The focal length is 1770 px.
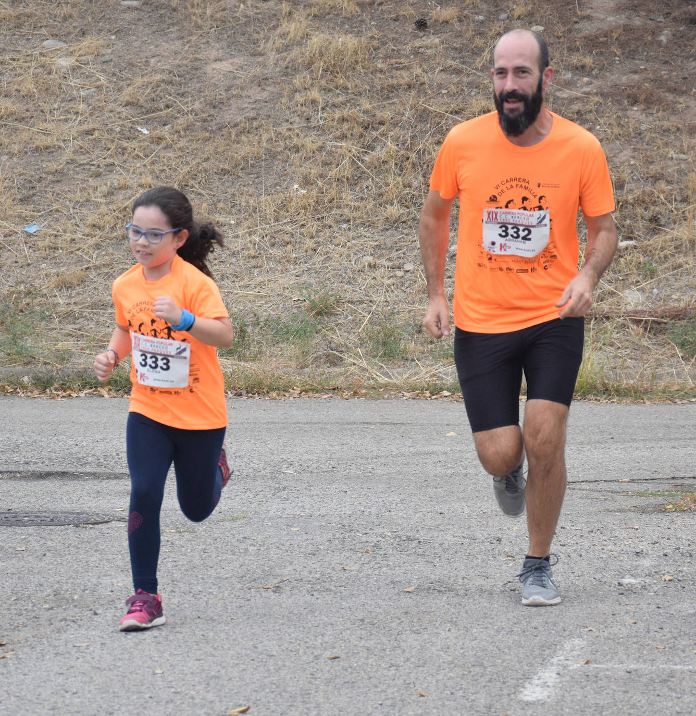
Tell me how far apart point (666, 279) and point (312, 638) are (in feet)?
69.6

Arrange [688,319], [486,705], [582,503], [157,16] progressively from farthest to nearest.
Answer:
[157,16] → [688,319] → [582,503] → [486,705]

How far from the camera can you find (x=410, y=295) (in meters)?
27.8

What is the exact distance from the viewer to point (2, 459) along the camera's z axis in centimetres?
1395

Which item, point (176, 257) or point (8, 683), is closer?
point (8, 683)

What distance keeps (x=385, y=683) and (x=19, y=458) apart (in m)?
8.15

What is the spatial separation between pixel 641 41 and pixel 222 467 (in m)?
30.6

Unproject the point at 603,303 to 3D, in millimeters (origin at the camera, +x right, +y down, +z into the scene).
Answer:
(3786, -807, 26266)

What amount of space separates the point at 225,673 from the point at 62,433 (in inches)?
369

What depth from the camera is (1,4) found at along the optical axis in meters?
41.7

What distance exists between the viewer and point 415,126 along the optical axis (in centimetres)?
3378

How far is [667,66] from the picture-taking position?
36.1 meters

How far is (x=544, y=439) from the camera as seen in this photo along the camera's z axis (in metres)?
7.71

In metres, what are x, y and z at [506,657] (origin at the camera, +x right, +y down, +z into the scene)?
(0.61, 1.15, 6.80)

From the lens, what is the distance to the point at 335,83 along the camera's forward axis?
35969mm

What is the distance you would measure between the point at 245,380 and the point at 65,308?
8586 mm

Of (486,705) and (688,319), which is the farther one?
(688,319)

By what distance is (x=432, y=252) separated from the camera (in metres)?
8.67

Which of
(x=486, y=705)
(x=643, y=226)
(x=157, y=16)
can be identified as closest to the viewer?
(x=486, y=705)

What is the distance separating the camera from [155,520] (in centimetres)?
736

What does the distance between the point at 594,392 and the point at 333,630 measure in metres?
12.3

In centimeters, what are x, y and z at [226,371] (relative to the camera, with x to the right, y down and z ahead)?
(-140, 16, 2042)

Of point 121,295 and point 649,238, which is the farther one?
point 649,238
